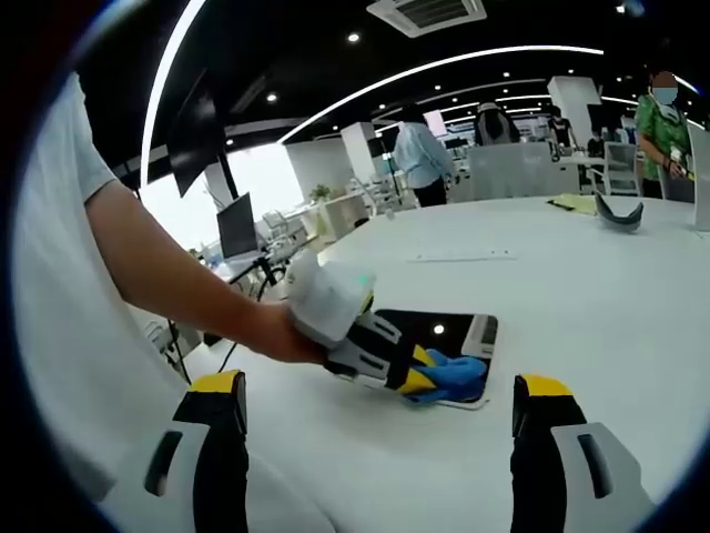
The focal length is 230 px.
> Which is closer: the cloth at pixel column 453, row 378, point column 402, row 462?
point column 402, row 462
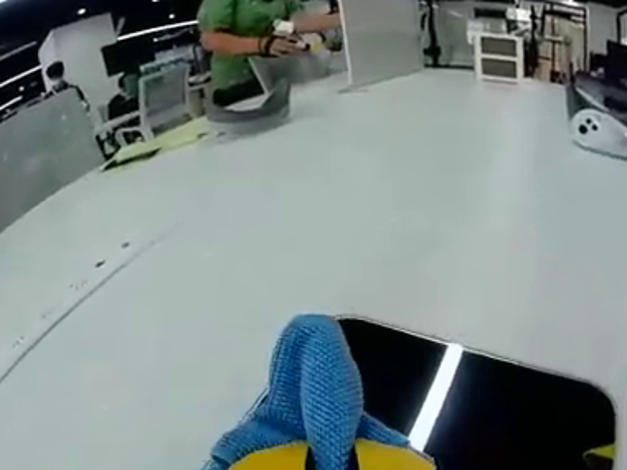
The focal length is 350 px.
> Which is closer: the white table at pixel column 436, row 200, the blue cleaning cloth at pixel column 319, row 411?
blue cleaning cloth
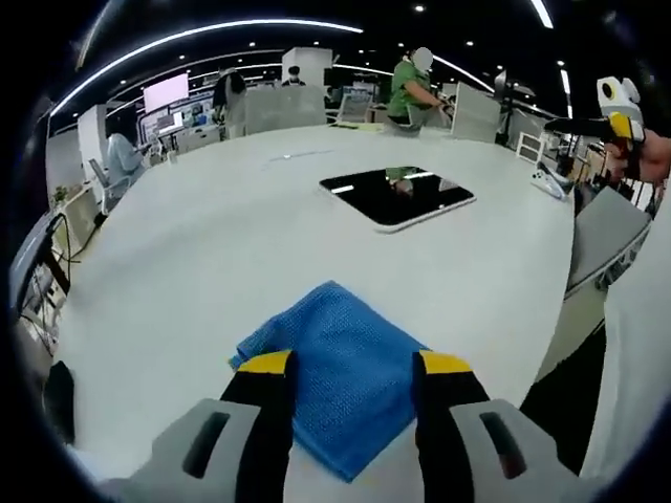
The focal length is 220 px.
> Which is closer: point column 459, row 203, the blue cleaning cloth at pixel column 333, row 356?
blue cleaning cloth at pixel column 333, row 356
